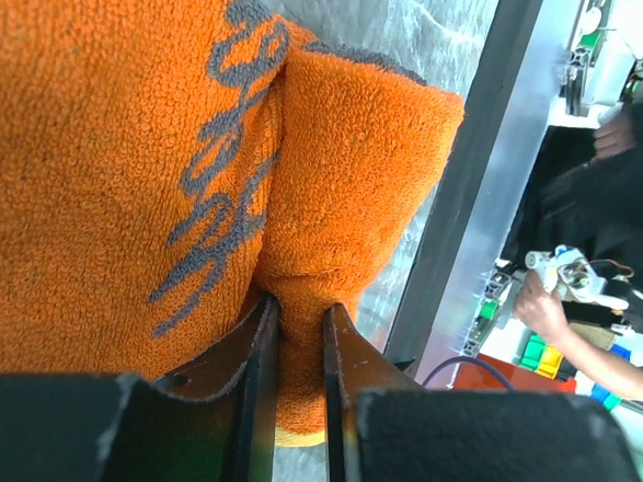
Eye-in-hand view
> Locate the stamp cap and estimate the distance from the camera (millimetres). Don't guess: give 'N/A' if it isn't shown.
N/A
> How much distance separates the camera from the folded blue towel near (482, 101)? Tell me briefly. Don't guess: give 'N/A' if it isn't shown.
N/A
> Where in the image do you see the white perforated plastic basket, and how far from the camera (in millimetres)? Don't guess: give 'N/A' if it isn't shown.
N/A
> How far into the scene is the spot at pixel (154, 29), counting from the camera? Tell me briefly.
81 millimeters or so.
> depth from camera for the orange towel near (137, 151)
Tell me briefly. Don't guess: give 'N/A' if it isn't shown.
It's about 89 millimeters away.
